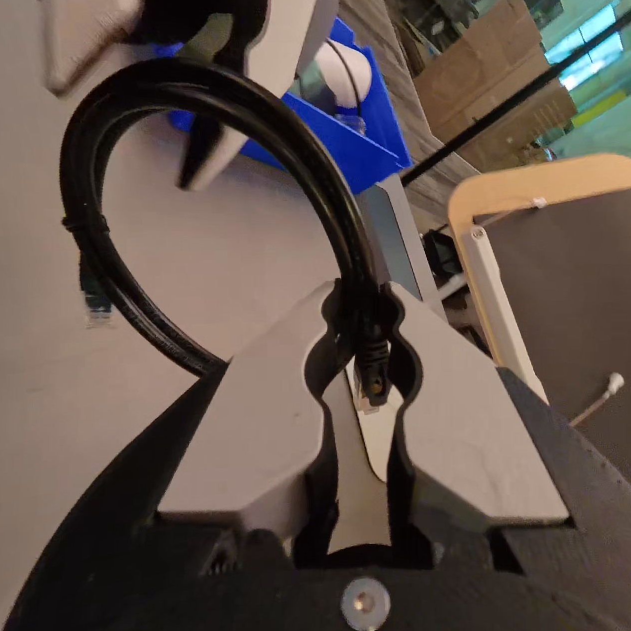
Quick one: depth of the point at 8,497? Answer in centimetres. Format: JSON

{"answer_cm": 23.1}

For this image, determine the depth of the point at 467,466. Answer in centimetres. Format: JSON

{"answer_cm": 6.7}

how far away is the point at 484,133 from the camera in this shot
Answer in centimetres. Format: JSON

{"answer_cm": 342.4}

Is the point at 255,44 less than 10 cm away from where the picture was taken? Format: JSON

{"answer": false}

